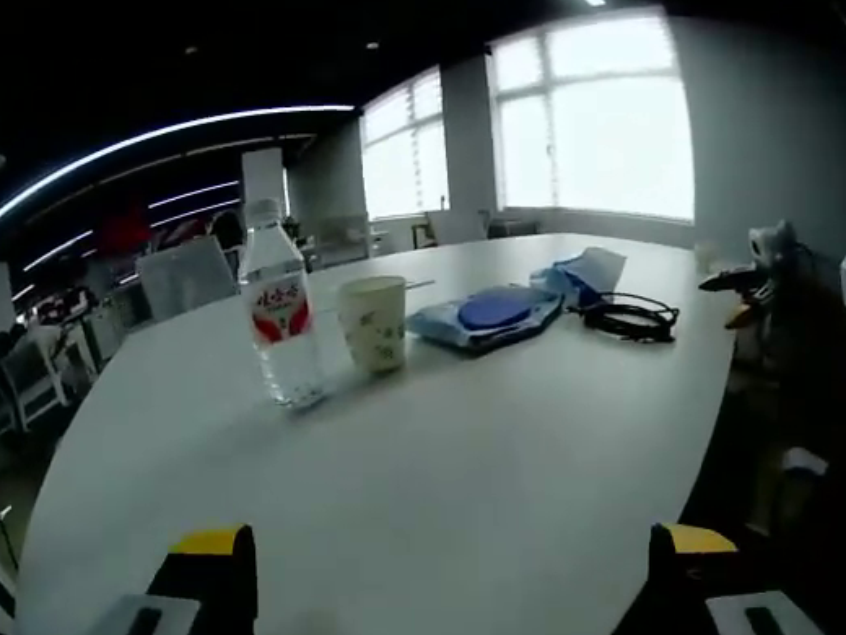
Question: What's the paper cup at 375,324's width (metres)? Leave out the unit.
Answer: 0.060

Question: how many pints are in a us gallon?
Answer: there are 8 pints in a us gallon.

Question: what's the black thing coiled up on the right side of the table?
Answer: it looks like a coiled black cable.

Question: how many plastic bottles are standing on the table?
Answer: just one

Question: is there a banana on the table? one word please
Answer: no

